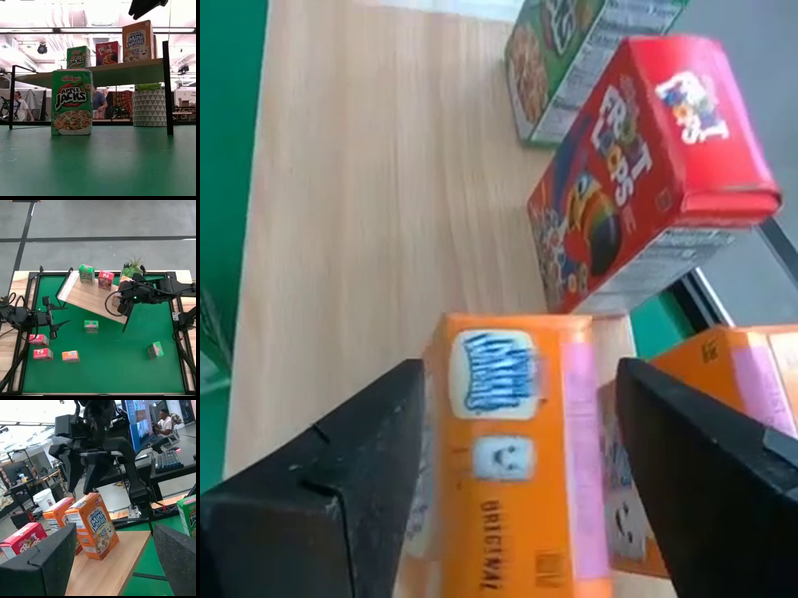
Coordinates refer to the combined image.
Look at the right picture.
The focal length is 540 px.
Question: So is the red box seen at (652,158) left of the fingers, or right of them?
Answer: right

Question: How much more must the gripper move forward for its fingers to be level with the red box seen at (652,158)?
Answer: 94 mm

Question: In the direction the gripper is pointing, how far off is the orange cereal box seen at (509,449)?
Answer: 8 mm

